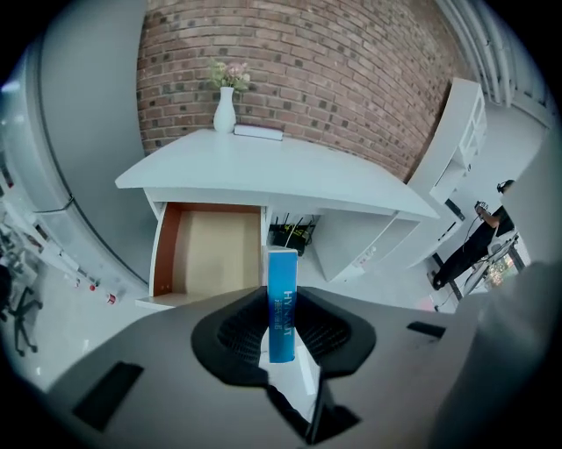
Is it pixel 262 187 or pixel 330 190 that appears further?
pixel 330 190

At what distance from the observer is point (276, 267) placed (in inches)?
3.49

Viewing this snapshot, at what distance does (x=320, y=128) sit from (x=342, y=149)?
0.240 meters

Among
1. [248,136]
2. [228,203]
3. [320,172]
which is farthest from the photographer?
[248,136]

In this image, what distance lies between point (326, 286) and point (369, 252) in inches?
16.25

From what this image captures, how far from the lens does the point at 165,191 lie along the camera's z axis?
0.777 feet

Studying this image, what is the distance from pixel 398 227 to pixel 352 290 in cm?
59.7

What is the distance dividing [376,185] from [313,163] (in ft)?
0.916

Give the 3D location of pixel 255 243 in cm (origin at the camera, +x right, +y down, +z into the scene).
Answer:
(-8.7, 7.2, 44.7)

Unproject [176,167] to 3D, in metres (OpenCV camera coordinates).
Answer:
(-0.242, -0.127, 0.253)

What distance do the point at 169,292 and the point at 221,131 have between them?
693 mm

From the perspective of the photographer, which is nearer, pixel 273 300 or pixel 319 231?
pixel 273 300

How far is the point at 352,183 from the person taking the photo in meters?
0.395

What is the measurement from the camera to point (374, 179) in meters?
0.528

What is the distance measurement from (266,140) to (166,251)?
22.71 inches

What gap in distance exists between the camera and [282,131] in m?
0.553

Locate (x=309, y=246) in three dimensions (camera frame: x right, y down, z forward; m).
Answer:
(0.259, 0.222, 1.169)

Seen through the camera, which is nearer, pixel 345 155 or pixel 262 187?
pixel 262 187

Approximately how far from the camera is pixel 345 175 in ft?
1.424

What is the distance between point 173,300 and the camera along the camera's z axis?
0.249 meters

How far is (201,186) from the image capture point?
23.1cm

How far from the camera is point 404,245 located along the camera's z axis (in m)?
1.089

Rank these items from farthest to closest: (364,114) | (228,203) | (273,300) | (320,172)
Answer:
(364,114)
(320,172)
(228,203)
(273,300)
